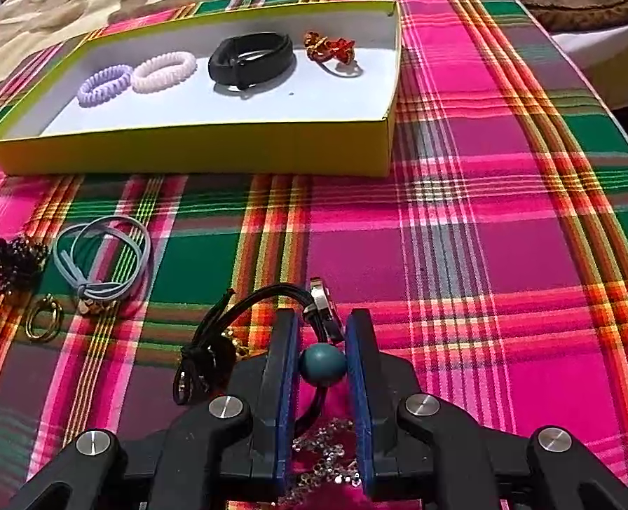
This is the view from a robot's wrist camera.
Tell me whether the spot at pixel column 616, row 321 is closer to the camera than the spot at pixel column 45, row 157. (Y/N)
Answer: Y
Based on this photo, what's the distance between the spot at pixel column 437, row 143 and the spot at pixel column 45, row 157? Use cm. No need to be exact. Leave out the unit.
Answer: 24
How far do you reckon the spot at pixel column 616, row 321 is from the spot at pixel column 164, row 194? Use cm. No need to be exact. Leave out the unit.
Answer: 22
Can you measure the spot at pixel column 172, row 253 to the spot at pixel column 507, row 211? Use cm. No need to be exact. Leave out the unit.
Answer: 15
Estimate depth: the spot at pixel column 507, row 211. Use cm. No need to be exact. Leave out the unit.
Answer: 18
